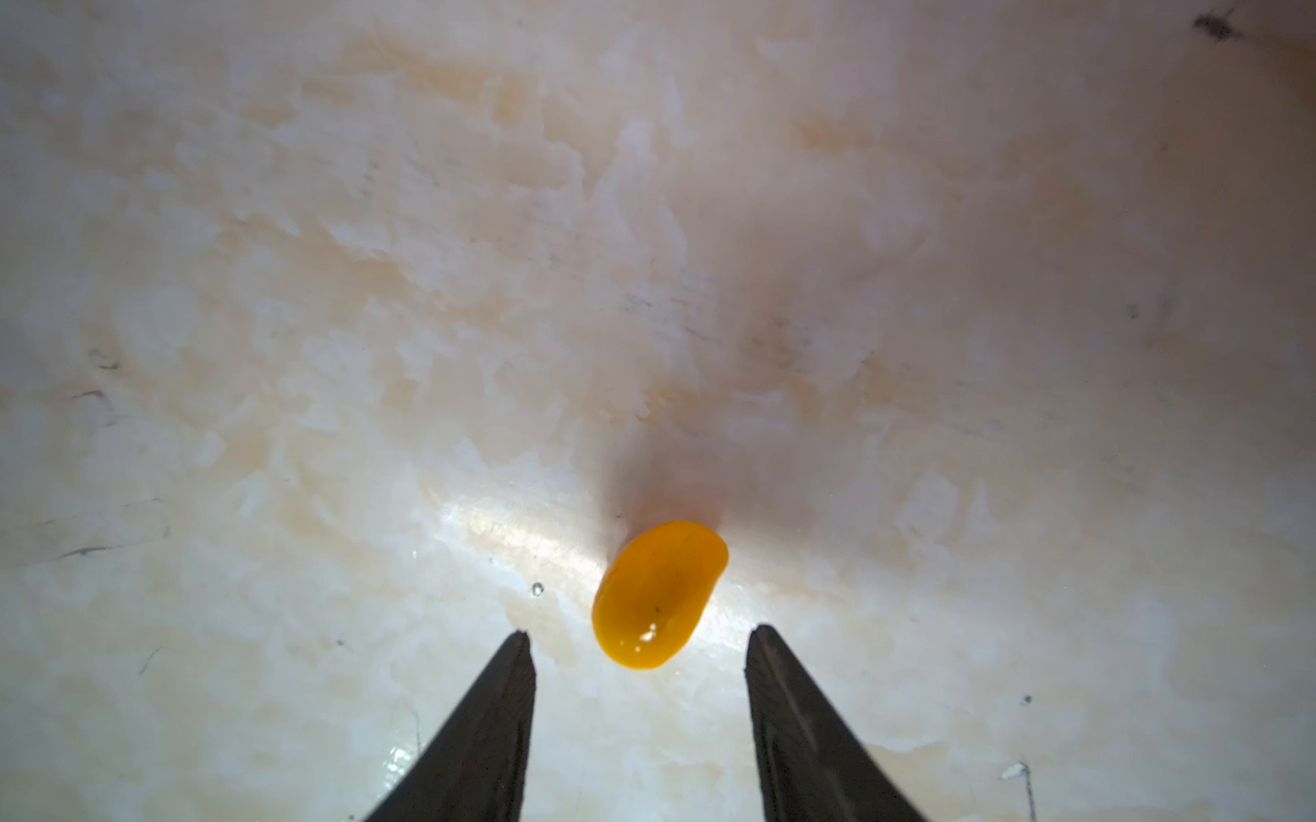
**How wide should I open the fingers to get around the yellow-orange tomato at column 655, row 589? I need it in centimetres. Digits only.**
2.6

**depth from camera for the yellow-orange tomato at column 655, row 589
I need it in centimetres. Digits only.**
11.2

